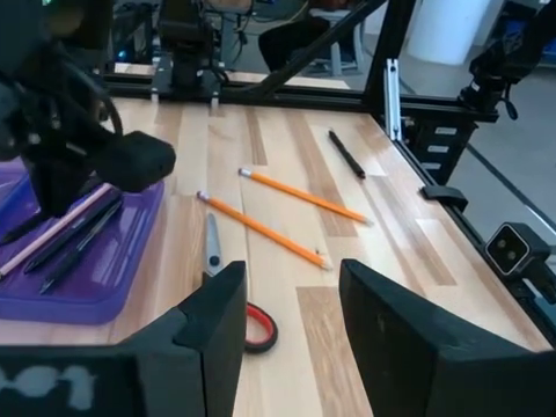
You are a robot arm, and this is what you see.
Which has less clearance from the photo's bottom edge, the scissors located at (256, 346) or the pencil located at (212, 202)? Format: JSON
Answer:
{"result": "the scissors"}
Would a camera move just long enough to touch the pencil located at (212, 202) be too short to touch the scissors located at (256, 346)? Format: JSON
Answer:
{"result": "no"}
